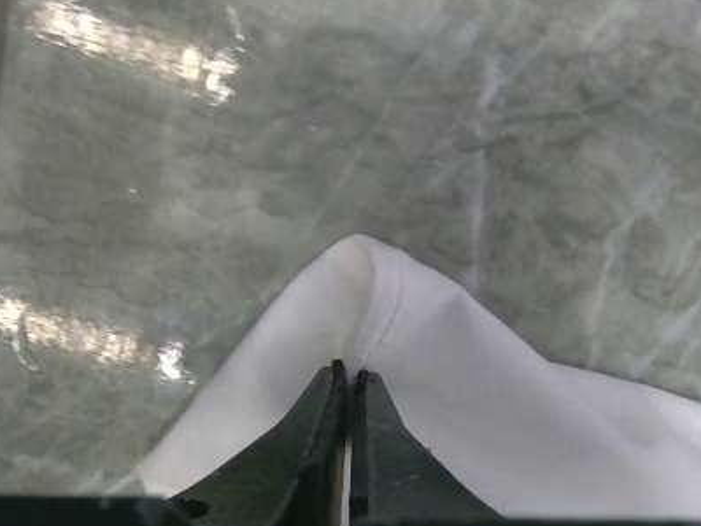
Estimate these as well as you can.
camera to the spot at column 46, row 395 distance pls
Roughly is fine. Roughly 16 cm.
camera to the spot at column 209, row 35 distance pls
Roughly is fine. Roughly 14 cm.
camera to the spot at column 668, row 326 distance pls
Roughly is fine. Roughly 17 cm.
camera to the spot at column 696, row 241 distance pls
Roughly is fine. Roughly 16 cm.
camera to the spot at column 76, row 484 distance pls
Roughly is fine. Roughly 16 cm.
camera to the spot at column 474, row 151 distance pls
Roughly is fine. Roughly 15 cm.
